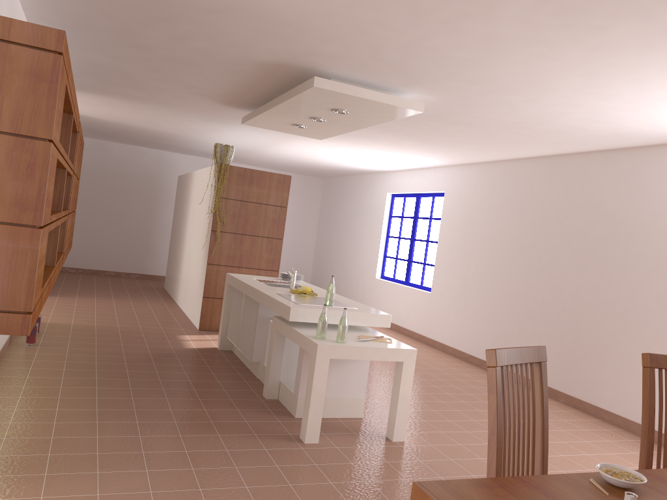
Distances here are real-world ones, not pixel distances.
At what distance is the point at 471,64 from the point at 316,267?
8.84 m

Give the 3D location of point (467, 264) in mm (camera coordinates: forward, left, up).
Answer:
(7384, -1711, -187)

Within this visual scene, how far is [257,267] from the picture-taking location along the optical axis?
23.3ft

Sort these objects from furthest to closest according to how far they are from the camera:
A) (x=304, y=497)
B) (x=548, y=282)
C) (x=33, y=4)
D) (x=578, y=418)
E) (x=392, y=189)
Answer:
1. (x=392, y=189)
2. (x=548, y=282)
3. (x=578, y=418)
4. (x=33, y=4)
5. (x=304, y=497)

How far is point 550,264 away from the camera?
606 cm

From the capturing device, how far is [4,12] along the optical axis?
307 centimetres

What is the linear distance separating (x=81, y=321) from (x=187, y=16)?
431cm

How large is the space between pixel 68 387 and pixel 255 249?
3193 millimetres

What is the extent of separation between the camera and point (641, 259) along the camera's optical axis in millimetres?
5078

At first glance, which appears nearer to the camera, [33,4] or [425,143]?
[33,4]

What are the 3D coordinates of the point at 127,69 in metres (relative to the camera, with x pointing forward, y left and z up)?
(4.86, 1.73, 1.52)

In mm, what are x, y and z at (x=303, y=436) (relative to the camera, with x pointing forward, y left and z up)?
(3735, 196, -1207)

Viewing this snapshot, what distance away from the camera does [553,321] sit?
5.93m

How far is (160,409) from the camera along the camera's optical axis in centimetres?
398

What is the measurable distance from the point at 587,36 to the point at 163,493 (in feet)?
10.1

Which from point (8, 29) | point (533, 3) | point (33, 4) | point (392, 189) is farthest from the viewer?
point (392, 189)

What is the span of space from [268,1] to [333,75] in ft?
4.16

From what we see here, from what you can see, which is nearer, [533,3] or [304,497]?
[533,3]

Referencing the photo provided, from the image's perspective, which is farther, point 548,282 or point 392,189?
point 392,189

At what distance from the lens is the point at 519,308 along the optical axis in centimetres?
642

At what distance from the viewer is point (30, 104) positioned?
2.21 metres

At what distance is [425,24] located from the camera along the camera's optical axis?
3.00m

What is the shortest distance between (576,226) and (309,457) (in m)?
3.77
